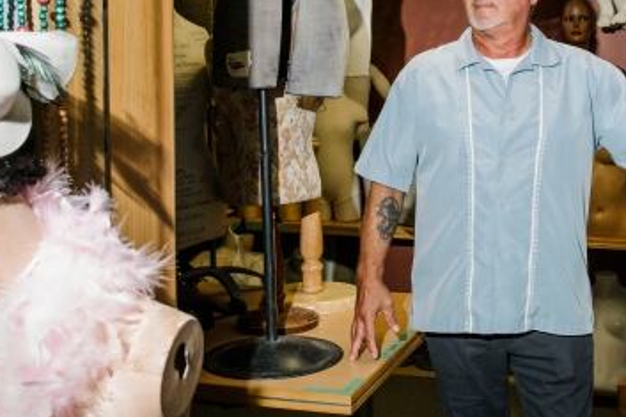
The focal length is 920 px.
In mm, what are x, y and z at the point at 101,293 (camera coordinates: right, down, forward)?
(-274, 109, 1237)

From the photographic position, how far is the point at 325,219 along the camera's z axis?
4.64m

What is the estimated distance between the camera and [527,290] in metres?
2.29

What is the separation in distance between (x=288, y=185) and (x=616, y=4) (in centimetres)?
234

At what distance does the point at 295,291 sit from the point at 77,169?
185cm

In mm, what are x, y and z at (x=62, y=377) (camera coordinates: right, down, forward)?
(-305, 204, 1180)

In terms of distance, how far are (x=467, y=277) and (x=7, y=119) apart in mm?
1428

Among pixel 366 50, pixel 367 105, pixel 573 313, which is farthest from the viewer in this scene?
pixel 367 105

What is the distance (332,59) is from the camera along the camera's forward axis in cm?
260

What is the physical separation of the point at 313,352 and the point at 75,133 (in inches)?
46.6

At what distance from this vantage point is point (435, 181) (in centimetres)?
238

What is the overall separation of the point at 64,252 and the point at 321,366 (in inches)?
48.3

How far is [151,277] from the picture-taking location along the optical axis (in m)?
1.57

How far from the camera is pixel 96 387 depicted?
1.23 m

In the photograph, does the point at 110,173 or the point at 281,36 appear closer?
the point at 110,173

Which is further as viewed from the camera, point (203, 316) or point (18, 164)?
point (203, 316)

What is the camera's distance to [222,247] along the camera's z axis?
4054 millimetres

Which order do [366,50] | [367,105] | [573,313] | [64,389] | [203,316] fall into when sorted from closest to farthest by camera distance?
[64,389] → [573,313] → [203,316] → [366,50] → [367,105]

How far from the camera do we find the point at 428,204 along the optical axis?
240cm

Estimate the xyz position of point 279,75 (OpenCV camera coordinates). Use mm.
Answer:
(-94, -375, 2567)

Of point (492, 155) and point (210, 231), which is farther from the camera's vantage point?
point (210, 231)

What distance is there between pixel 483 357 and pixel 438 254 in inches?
11.3

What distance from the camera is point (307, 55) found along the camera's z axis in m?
2.56
